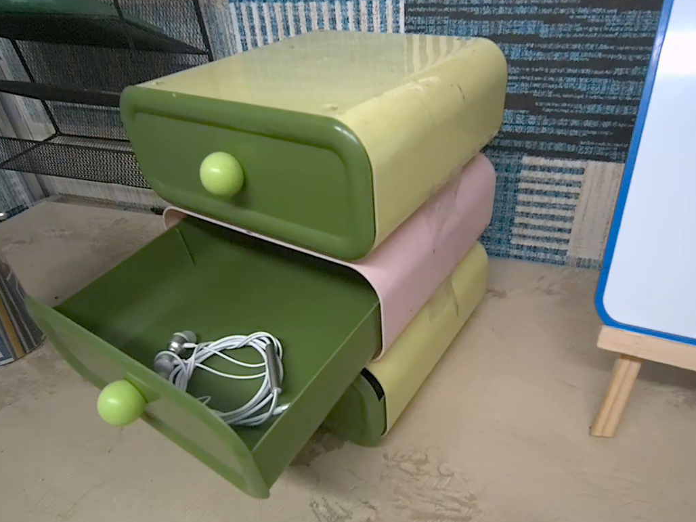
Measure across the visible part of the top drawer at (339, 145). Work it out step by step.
Real span ≈ 24.0 cm
Edges: (129, 138), (478, 150)
Apparent span = √((478 - 129)² + (150 - 138)²) = 349 px
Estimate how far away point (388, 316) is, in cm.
28.5
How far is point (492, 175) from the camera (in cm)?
38.6
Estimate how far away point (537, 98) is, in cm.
49.6
